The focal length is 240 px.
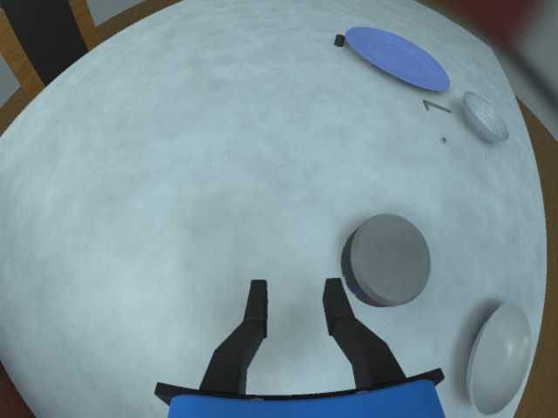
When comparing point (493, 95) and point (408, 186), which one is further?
point (493, 95)

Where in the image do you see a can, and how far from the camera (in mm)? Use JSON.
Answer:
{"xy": [385, 261], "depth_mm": 184}

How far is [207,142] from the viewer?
263mm

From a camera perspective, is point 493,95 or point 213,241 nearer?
point 213,241

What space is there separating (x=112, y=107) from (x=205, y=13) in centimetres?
37.5

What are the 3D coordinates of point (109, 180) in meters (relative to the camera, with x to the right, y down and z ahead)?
(-0.201, -0.034, 0.233)

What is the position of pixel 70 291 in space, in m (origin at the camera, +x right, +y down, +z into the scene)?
(-0.224, 0.088, 0.177)

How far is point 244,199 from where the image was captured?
0.236 meters

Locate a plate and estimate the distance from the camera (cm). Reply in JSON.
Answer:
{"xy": [398, 57], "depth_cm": 39.9}

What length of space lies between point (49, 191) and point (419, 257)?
447 millimetres

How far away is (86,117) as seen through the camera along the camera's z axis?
274 millimetres

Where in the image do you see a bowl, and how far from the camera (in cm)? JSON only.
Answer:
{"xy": [494, 357], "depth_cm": 17.0}

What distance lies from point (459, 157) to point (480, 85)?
0.414 m

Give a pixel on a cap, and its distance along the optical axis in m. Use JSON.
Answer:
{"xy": [339, 40], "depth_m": 0.376}

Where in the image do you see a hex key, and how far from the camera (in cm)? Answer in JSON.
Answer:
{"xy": [434, 105], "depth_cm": 33.8}

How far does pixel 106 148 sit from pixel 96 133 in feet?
0.151

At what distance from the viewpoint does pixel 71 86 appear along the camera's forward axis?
12.25 inches

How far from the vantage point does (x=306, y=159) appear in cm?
26.3

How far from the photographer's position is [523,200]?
0.281 metres

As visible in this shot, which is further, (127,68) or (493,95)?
(493,95)

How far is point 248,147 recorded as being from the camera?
26.3 cm

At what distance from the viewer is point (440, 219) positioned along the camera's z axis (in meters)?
0.246
